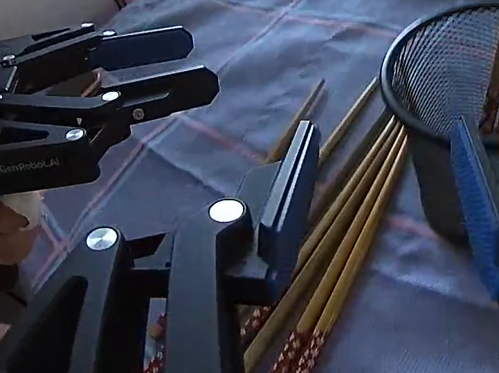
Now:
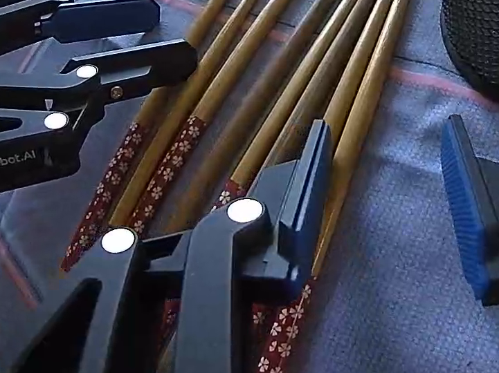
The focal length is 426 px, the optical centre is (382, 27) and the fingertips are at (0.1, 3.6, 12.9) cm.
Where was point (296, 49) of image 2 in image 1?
[325, 201]
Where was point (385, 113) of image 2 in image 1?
[378, 243]
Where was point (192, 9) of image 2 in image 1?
[253, 159]
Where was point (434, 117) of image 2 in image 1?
[409, 247]
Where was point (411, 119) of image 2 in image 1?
[394, 247]
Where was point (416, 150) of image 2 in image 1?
[396, 265]
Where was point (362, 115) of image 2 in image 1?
[364, 244]
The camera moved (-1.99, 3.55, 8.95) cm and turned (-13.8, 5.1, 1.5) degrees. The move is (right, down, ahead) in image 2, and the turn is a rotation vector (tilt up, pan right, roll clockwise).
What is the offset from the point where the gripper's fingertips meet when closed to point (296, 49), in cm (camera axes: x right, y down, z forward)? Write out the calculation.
Match in image 1: (325, 201)
Lens distortion: too large to triangulate
Depth ≈ 16.3 cm
Right of the camera = (x - centre x) · depth / focal length = (296 - 382) · 16.3 / 426 = -3.3 cm
Down from the camera = (y - centre y) · depth / focal length = (49 - 27) · 16.3 / 426 = 0.8 cm
From the fingertips = (right, down, depth) - fingertips = (-3.3, 0.8, 16.3) - (0.1, 3.6, 12.9) = (-3.4, -2.8, 3.4) cm
Is that point where the fingertips would close? no
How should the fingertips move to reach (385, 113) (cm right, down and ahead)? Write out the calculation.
Match in image 1: (378, 243)
Lens distortion: noticeable, but triangulation still works here
Corrected for the turn = (378, 243) rotated by (13.8, -5.1, -1.5) degrees = (346, 127)
Shift in x = 346 - 385 = -39 px
Pixels from centre = 346 - 382 = -36 px
Depth = (focal length · move right - pixels from centre · move ahead) / shift = (426 · (-1.99) - (-36) · 8.95) / (-39) = (-847.74 - (-322.2)) / (-39) = -525.54 / (-39) = 13.5 cm
Right of the camera = (x - centre x) · depth / focal length = (385 - 382) · 13.5 / 426 = 0.1 cm
Down from the camera = (y - centre y) · depth / focal length = (113 - 27) · 13.5 / 426 = 2.7 cm
From the fingertips = (right, down, depth) - fingertips = (0.1, 2.7, 13.5) - (0.1, 3.6, 12.9) = (0.0, -0.9, 0.6) cm
Is that point where the fingertips would close? maybe
